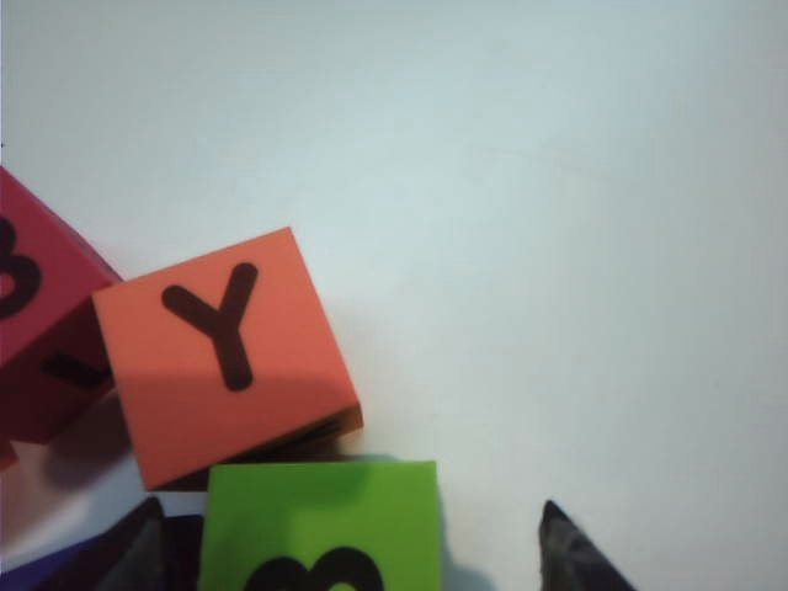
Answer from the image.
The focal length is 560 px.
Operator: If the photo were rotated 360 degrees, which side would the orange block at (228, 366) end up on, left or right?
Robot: left
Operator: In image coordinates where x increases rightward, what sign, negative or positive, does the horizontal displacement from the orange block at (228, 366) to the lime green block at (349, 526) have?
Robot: positive
